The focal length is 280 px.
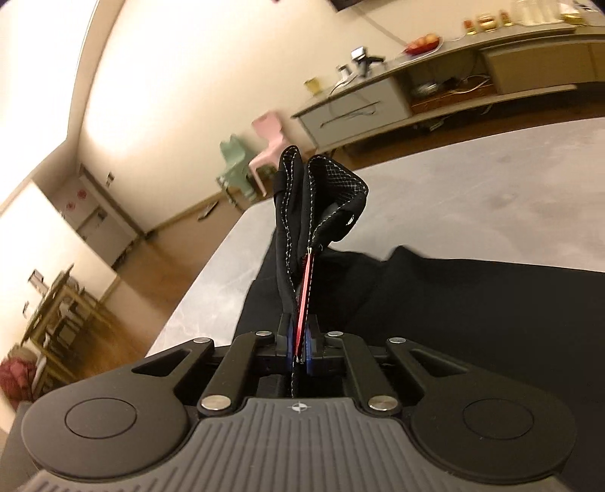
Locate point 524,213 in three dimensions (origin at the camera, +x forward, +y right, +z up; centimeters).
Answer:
(19.1, 19.7, 3.7)

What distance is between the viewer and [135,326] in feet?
6.399

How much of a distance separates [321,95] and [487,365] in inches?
65.72

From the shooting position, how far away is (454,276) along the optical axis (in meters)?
0.200

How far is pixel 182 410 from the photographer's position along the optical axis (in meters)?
0.050

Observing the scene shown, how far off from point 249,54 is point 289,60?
0.992ft

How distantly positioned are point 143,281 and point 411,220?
3.002m

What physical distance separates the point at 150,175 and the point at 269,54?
236.2 cm

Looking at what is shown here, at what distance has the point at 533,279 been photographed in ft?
0.508

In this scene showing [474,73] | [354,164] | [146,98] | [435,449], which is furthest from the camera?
[146,98]

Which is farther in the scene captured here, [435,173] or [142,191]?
[142,191]

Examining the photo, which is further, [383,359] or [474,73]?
[474,73]

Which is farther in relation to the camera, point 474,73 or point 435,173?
point 474,73

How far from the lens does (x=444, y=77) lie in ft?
3.679

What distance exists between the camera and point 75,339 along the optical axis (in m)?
2.935

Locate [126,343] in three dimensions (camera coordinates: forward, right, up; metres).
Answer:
(1.838, -1.386, -0.694)

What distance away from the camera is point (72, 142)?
116.43 inches

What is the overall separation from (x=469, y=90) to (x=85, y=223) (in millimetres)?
5295

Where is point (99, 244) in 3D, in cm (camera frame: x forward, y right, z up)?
(395.3, -347.7, 18.9)

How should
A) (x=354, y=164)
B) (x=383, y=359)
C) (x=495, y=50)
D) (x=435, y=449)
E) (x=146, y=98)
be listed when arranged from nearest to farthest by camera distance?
(x=435, y=449) < (x=383, y=359) < (x=495, y=50) < (x=354, y=164) < (x=146, y=98)

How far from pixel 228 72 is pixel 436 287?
2.152m

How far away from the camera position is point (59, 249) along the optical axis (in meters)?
2.955

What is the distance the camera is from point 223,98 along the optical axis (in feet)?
6.349
